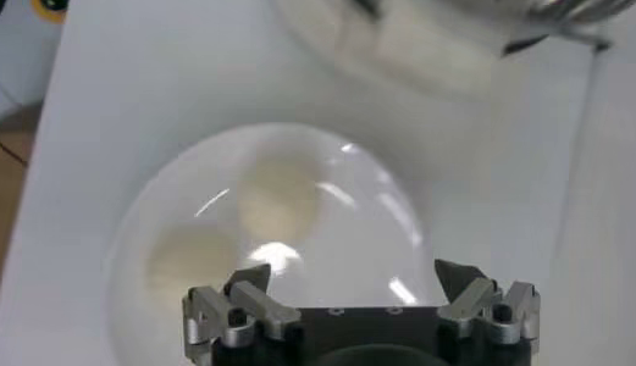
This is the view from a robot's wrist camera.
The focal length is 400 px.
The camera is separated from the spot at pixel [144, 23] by 0.370 m.
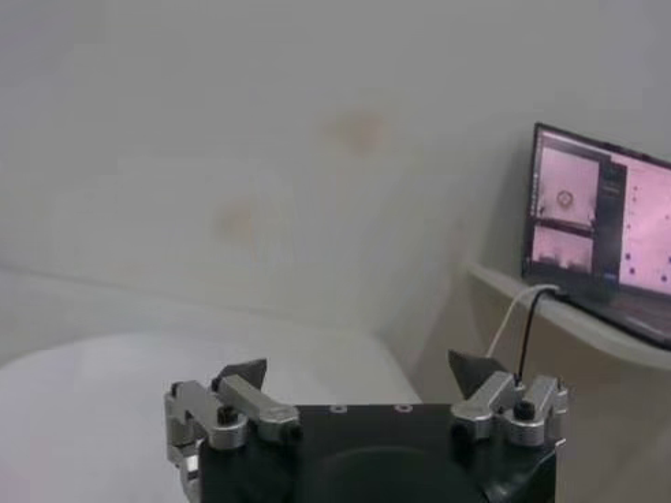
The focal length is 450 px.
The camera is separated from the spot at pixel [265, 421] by 0.145 m.
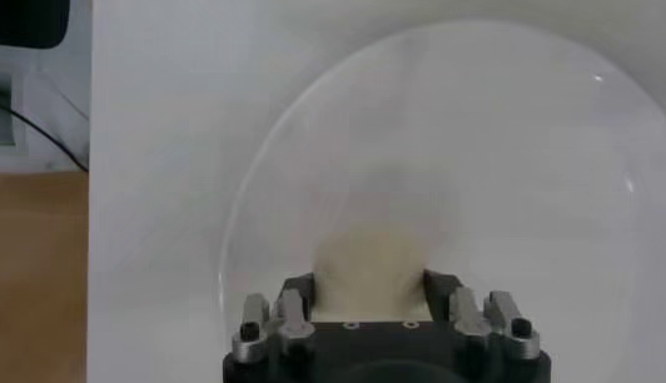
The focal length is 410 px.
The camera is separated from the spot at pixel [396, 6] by 0.252 m.
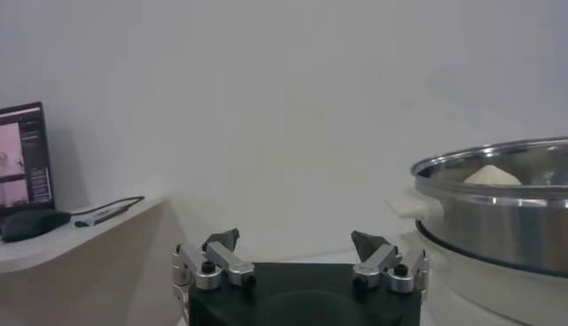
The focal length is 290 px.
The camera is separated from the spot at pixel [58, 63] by 0.710 m.
